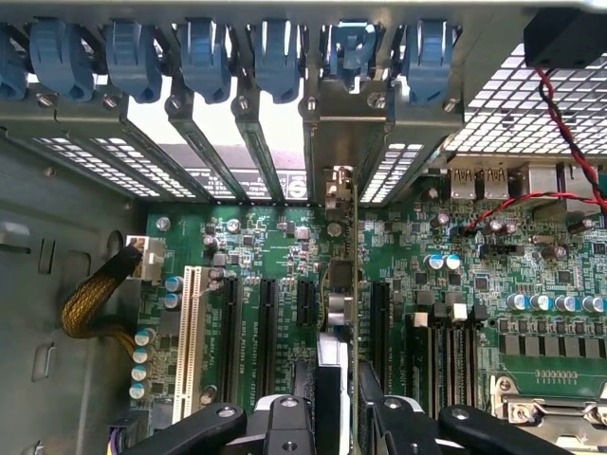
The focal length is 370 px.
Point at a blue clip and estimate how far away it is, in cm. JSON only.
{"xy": [60, 59], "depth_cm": 10.0}
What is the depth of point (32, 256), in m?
0.144
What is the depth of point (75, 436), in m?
0.172
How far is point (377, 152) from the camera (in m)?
0.133
